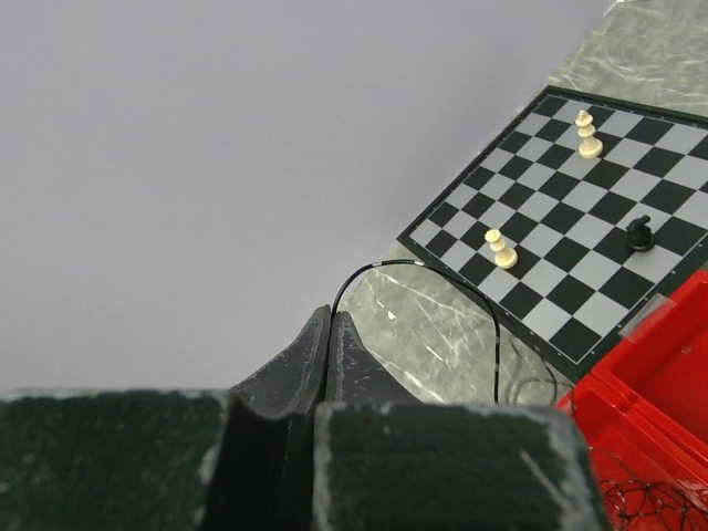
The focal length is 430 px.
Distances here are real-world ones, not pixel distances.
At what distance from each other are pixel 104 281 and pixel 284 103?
0.283 m

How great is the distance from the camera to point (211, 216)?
0.505 metres

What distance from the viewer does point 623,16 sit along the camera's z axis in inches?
25.30

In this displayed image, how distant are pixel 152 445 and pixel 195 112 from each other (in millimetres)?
474

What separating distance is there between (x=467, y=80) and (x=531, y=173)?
15.9cm

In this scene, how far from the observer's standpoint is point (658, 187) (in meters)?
0.453

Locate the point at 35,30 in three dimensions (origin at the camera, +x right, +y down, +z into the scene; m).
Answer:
(-0.266, -0.200, 0.360)

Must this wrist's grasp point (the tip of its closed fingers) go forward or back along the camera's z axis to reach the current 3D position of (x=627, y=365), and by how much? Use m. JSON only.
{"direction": "forward", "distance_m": 0.199}

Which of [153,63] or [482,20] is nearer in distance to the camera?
[153,63]

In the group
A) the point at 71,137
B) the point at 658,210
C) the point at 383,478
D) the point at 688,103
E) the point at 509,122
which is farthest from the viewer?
the point at 509,122

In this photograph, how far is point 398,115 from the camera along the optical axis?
0.566 m

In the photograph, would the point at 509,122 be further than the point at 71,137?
Yes

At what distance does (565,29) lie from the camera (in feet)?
2.098

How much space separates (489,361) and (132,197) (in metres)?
0.424

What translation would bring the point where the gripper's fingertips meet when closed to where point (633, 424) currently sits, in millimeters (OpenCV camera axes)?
(211, 96, 163)

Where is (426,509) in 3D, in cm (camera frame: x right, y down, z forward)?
(0.5, 1.6, 2.9)

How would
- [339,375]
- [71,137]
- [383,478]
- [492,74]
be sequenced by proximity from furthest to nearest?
[492,74]
[71,137]
[339,375]
[383,478]

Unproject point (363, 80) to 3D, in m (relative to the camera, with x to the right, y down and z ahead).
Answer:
(0.013, -0.227, 0.521)

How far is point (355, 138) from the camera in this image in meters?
0.551

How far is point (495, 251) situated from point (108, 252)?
427 mm

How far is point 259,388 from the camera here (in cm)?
8.0

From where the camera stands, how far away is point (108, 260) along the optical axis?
470 mm

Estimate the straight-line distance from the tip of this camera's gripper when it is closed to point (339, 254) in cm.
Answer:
47.2

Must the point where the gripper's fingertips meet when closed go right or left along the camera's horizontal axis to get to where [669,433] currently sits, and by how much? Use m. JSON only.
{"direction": "right", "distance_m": 0.225}

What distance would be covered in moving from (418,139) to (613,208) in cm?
25.8

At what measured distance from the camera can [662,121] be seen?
49.2 centimetres

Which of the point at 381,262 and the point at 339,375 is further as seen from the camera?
the point at 381,262
